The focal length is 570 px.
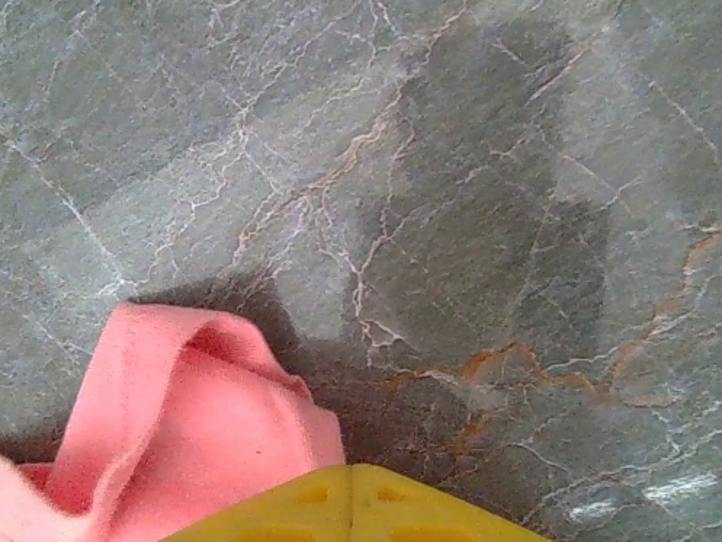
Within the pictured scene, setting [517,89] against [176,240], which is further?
[176,240]

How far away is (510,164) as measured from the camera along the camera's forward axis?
10.4 centimetres

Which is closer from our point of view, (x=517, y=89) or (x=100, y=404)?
(x=517, y=89)

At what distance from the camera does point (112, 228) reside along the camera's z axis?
124 millimetres

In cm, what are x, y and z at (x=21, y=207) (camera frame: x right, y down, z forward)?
(-7.7, -1.4, 12.7)

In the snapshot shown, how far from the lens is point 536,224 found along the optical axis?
4.20 inches

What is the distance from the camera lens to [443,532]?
71 millimetres

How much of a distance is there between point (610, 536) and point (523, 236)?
0.230 ft

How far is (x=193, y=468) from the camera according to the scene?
5.03 inches

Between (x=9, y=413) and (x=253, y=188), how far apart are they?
94mm

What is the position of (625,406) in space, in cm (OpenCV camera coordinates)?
(5.3, 2.7, 11.3)

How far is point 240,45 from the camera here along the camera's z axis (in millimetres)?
107

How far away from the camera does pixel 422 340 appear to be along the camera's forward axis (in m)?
0.12

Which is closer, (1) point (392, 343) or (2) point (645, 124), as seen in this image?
(2) point (645, 124)

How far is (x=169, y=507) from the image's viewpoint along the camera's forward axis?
13.2 cm

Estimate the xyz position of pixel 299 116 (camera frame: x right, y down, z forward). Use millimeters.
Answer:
(-12, -30, 109)

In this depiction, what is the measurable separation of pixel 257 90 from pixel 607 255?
73 millimetres

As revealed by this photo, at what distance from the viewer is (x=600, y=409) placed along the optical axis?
0.11 m

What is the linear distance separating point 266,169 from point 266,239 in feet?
0.05

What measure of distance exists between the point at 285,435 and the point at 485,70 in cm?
8.1

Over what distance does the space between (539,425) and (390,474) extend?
4.6 cm
